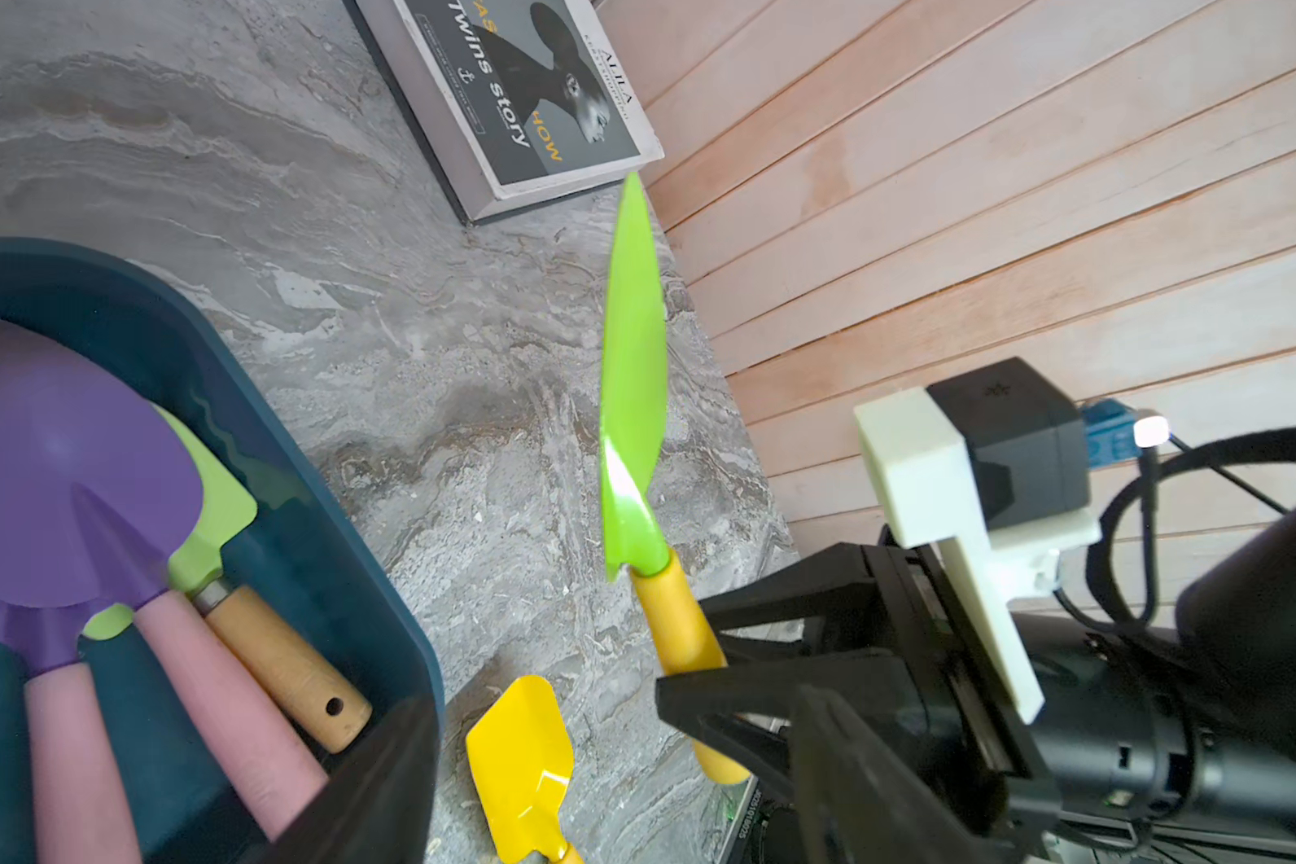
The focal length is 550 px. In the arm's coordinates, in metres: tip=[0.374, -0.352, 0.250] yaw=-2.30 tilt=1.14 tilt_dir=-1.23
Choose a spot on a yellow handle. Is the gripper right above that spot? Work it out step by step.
Yellow handle: pixel (681, 632)
Where the gripper would land: (265, 703)
Gap right in the image ≈ 0.075 m
Gap up in the image ≈ 0.019 m
Image right, in the arm's axes = (cos(yaw), sin(yaw)) = (cos(-2.30), sin(-2.30)) = (-0.666, -0.746)
Image up, in the arm's axes = (-sin(yaw), cos(yaw)) = (0.746, -0.666)
Move = gap right × image right + gap up × image up = 0.075 × (-0.666, -0.746) + 0.019 × (0.746, -0.666) = (-0.036, -0.069) m
Goal = tip + move = (0.374, -0.352) + (-0.036, -0.069) = (0.338, -0.421) m
Length of the move = √((-0.036)² + (-0.069)²) = 0.078 m
Lined up (within 0.02 m)? 0.078 ≥ 0.02, so no
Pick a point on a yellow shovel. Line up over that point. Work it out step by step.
Yellow shovel: pixel (518, 741)
Where the gripper would land: (265, 703)
Gap right in the image ≈ 0.148 m
Gap up in the image ≈ -0.022 m
Image right, in the arm's axes = (cos(yaw), sin(yaw)) = (cos(-2.30), sin(-2.30)) = (-0.666, -0.746)
Image up, in the arm's axes = (-sin(yaw), cos(yaw)) = (0.746, -0.666)
Move = gap right × image right + gap up × image up = 0.148 × (-0.666, -0.746) + (-0.022) × (0.746, -0.666) = (-0.115, -0.096) m
Goal = tip + move = (0.374, -0.352) + (-0.115, -0.096) = (0.259, -0.448) m
Length of the move = √((-0.115)² + (-0.096)²) = 0.150 m
Lined up already (within 0.02 m)? 0.150 ≥ 0.02, so no
